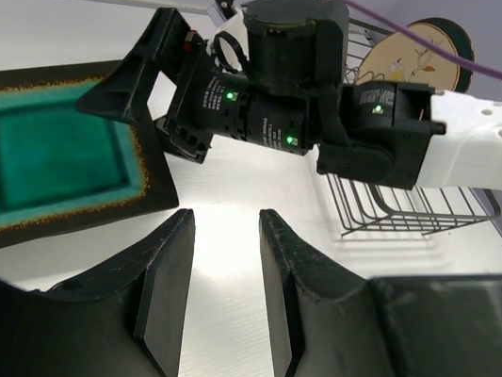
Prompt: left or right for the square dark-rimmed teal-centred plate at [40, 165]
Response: left

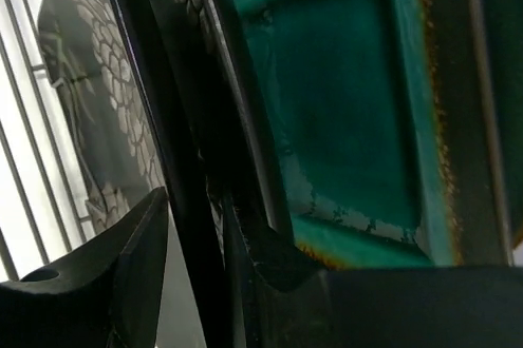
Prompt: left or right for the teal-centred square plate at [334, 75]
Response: right

